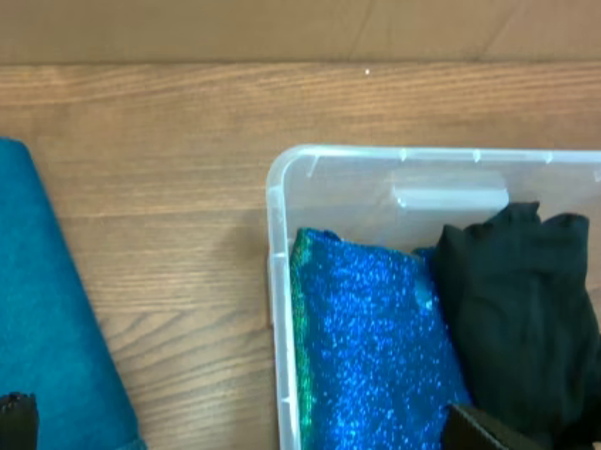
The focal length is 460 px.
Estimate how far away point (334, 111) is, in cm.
46.3
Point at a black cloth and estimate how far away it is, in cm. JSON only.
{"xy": [550, 376], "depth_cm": 31.3}
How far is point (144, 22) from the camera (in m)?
0.418
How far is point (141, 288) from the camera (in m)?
0.392
